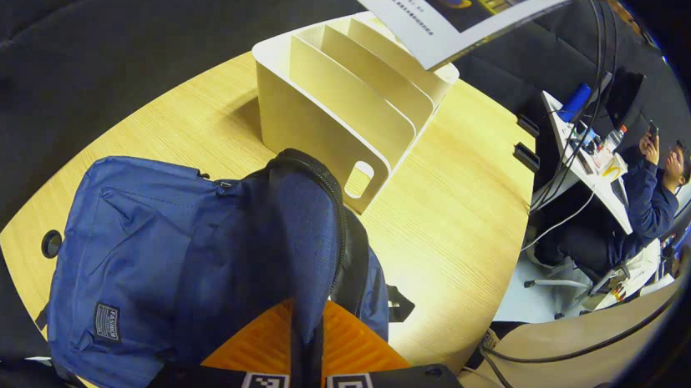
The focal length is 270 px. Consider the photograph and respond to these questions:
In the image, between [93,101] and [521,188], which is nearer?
[93,101]

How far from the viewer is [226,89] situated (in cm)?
46.4

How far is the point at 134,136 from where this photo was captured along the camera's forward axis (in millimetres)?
358

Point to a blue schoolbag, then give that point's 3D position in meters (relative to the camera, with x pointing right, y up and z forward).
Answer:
(141, 264), at (-0.217, -0.090, 0.218)

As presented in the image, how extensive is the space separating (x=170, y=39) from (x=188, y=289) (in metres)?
0.46

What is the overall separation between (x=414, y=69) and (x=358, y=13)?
0.18 meters

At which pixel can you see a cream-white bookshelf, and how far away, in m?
(342, 98), 0.368 m

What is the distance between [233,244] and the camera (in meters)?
0.25

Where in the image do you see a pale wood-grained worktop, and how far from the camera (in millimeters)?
(458, 198), 463 millimeters

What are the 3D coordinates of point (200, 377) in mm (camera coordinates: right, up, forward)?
(-42, -67, 55)

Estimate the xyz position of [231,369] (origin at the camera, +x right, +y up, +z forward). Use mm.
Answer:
(-37, -71, 69)

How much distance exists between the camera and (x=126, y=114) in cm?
36.1

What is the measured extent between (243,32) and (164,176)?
448 mm

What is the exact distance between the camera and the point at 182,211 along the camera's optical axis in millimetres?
271

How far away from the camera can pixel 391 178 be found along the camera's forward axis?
1.473 feet

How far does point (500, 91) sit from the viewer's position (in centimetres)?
103.5

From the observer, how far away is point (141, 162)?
0.25 metres

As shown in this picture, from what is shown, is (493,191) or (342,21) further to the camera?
(493,191)

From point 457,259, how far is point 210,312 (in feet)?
1.21
